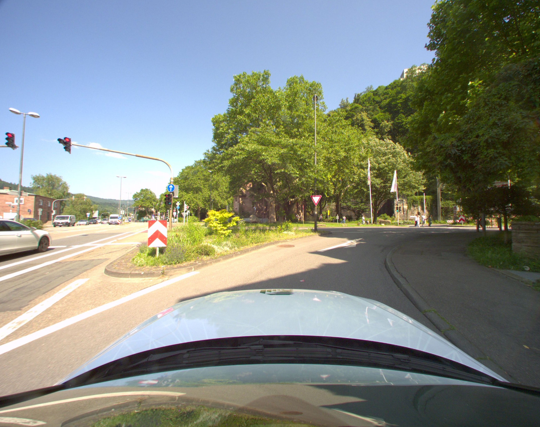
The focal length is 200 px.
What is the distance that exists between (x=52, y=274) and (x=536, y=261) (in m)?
11.8

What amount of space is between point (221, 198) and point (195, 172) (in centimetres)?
1278

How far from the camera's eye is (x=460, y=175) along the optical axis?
5614mm

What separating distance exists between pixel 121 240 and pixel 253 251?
33.6ft

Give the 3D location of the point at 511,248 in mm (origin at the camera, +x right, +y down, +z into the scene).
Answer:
(5761, 858, 4893)

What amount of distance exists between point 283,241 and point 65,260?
27.8 ft

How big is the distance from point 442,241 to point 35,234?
56.4ft

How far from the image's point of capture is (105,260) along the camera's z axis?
7.13 metres

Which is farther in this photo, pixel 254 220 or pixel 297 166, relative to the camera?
pixel 254 220

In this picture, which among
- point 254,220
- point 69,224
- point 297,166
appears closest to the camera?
point 297,166

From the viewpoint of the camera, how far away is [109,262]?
6.72 metres

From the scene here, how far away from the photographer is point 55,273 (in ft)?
17.4

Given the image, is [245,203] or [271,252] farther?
[245,203]

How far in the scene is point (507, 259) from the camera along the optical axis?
4.77 m

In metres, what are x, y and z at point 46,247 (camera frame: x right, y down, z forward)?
(-9.94, 1.52, 8.83)

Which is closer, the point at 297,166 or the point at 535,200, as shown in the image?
the point at 535,200

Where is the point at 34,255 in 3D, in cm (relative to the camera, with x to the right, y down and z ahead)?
(-949, 169, 802)

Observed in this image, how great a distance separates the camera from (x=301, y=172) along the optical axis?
12.2 m

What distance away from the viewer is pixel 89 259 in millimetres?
7052

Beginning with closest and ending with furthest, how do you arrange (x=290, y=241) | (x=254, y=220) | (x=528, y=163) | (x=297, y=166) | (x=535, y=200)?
(x=528, y=163)
(x=535, y=200)
(x=290, y=241)
(x=297, y=166)
(x=254, y=220)

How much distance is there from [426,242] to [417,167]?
3.92m

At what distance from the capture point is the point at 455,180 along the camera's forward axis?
6.09 m

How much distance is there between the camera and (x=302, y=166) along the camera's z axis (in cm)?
1170
